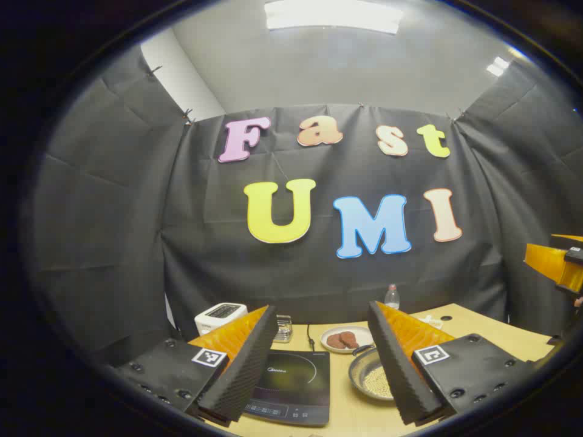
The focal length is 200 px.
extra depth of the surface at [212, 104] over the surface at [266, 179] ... 1100 millimetres
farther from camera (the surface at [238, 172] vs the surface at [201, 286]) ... the surface at [238, 172]
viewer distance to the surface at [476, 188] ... 772 millimetres
